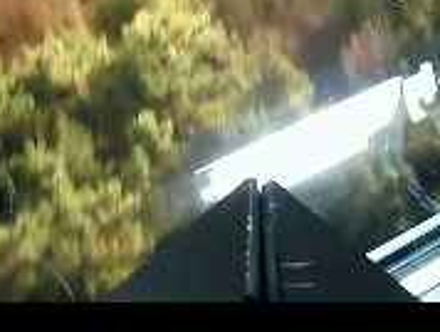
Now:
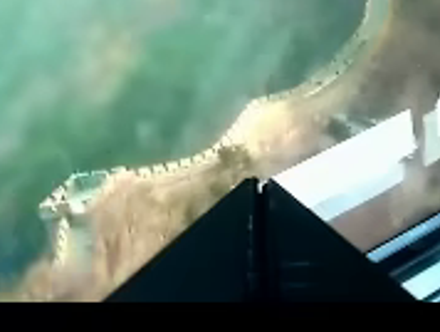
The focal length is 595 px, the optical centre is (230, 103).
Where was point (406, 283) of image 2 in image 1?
[400, 284]
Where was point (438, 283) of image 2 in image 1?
[430, 284]
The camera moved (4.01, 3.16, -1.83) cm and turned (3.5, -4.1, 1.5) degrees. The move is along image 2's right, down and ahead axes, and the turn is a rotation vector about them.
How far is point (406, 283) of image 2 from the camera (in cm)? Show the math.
Match in image 1: (400, 284)
Lens distortion: small
Without the rotation = (400, 284) rotated by (-3.5, 4.1, -1.5) degrees = (457, 324)
Parallax in x = 457 - 406 = 51 px
Pixels from centre = 457 - 230 = 227 px
Depth = (focal length * move right - pixels from centre * move ahead) / parallax = (595 * 4.01 - 227 * (-1.83)) / 51 = (2385.95 - (-415.41)) / 51 = 2801.36 / 51 = 54.9 cm
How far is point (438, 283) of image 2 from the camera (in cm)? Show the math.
Match in image 1: (430, 284)
Lens distortion: small
Without the rotation = (430, 284) rotated by (-3.5, 4.1, -1.5) degrees = (489, 324)
Parallax in x = 489 - 438 = 51 px
Pixels from centre = 489 - 230 = 259 px
Depth = (focal length * move right - pixels from centre * move ahead) / parallax = (595 * 4.01 - 259 * (-1.83)) / 51 = (2385.95 - (-473.97)) / 51 = 2859.92 / 51 = 56.1 cm
